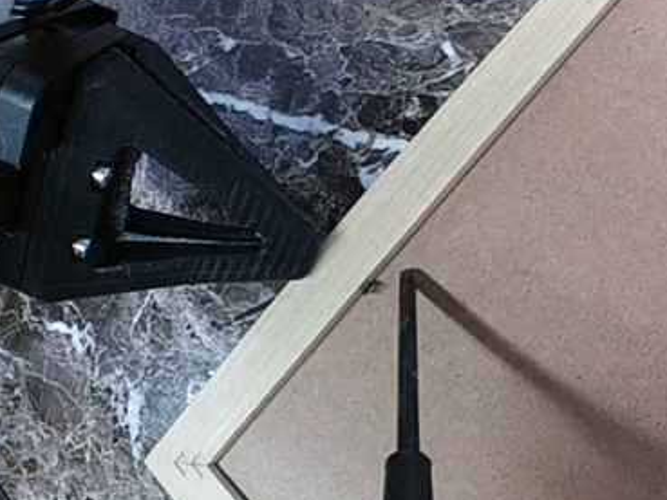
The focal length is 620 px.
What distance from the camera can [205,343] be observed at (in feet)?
0.71

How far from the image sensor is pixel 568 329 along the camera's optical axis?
15.3cm

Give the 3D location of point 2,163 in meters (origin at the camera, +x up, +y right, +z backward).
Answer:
(0.019, -0.073, -0.123)

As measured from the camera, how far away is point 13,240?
146mm

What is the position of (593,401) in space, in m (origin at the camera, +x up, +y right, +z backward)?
(-0.039, 0.067, -0.147)

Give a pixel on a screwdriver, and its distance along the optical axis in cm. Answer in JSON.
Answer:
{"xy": [405, 426], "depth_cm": 11.8}

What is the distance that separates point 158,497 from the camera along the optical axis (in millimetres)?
209

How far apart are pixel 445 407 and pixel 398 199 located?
0.195 ft

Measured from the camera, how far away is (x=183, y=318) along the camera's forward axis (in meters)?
0.22

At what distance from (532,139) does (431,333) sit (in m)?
0.06

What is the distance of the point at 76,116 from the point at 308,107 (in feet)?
0.35

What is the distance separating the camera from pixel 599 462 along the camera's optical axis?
0.14m

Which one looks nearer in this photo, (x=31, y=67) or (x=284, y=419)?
(x=31, y=67)

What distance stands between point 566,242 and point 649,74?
0.190ft

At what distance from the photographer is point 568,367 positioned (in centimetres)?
15.1

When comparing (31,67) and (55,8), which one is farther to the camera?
(55,8)

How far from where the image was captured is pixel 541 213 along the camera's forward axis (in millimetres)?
163

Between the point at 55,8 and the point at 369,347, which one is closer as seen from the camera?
the point at 55,8
